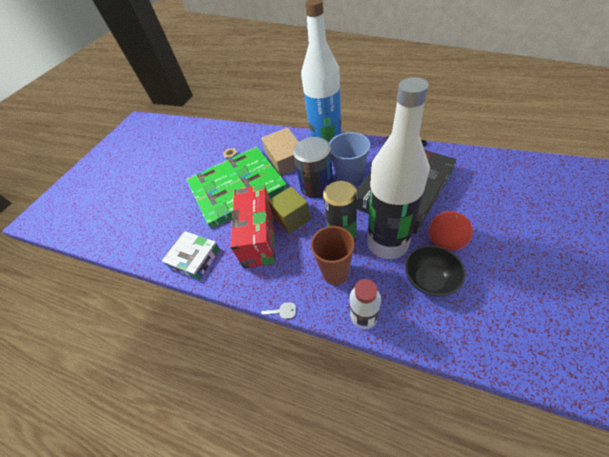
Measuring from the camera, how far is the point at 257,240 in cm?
50.2

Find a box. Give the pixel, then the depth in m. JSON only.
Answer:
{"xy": [230, 177], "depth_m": 0.688}

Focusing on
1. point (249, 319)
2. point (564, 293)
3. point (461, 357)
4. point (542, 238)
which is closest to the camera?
point (461, 357)

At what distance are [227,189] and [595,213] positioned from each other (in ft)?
2.326

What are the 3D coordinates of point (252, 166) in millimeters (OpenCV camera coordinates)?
(-123, -148, 702)

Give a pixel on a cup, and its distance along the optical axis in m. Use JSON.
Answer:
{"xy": [349, 149], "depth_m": 0.652}

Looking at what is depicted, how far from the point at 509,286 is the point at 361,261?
237mm

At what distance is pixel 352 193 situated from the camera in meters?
0.458

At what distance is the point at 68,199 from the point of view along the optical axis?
2.474 ft

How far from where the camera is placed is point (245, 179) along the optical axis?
2.224 feet

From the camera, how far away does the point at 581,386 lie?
15.21 inches

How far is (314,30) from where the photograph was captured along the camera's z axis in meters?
0.523

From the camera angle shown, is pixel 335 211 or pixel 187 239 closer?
pixel 335 211

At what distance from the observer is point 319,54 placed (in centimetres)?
54.9

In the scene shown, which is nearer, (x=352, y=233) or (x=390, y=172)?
(x=390, y=172)

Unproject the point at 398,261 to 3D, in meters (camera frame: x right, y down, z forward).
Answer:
(0.167, 0.059, 0.527)

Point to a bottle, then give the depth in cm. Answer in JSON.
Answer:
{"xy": [364, 304], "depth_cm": 40.2}

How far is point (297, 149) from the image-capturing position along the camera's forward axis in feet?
1.888

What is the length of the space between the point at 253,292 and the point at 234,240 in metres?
0.101

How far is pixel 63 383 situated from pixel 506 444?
6.343 ft

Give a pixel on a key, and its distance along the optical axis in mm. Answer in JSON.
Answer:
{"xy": [284, 310], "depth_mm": 498}
